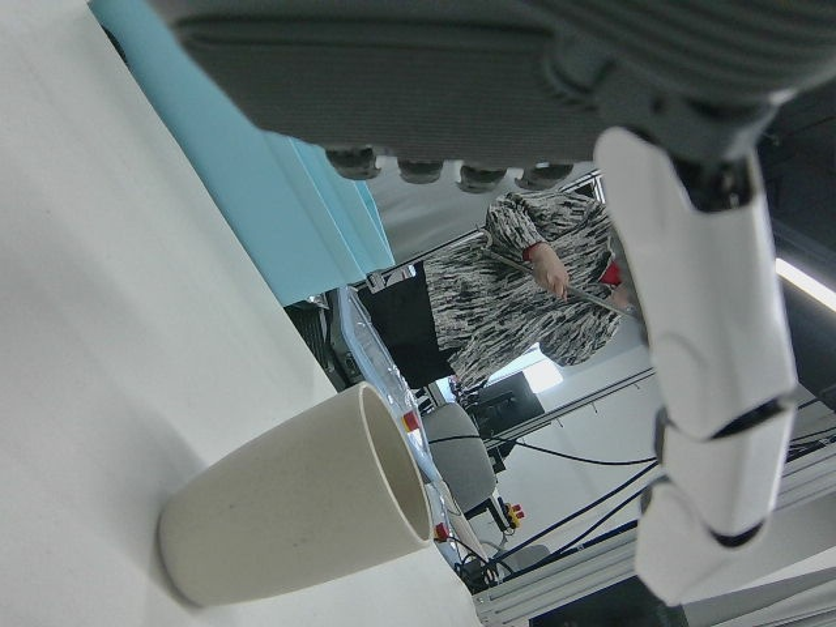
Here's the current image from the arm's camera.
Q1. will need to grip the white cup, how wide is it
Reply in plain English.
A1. For the white cup, the width is 2.6 inches.

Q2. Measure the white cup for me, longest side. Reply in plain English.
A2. The actual length of the white cup is close to 4.7 inches.

